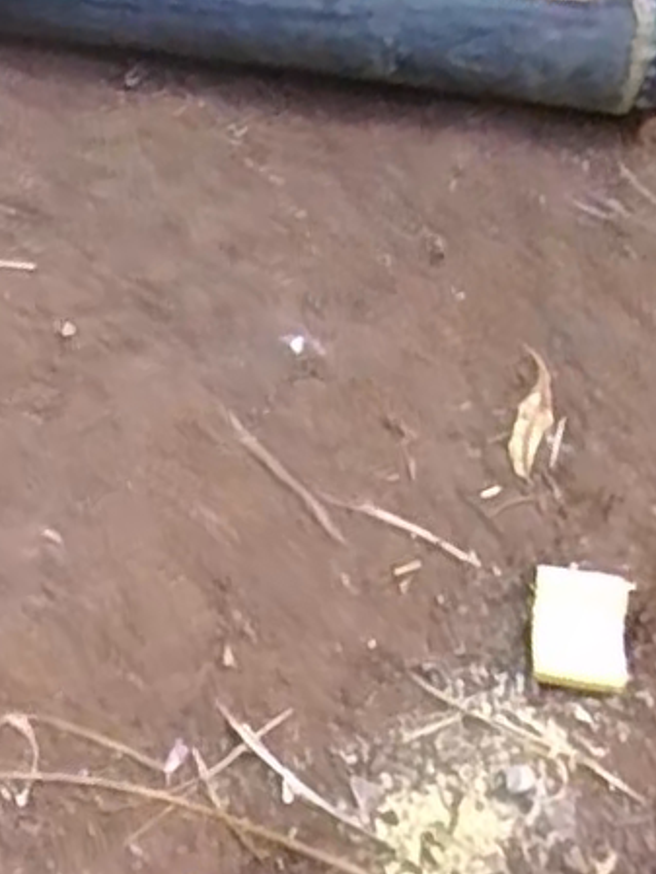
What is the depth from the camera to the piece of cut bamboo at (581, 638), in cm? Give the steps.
Edge pixels: (581, 569), (581, 692)
Real size across the view ≈ 6.2 cm
Size in the image = 692 − 569 = 123 px
Focal length ≈ 1220 px
Depth = focal length × real size ÷ size in the image = 1220 × 6.2 ÷ 123 = 61.5 cm
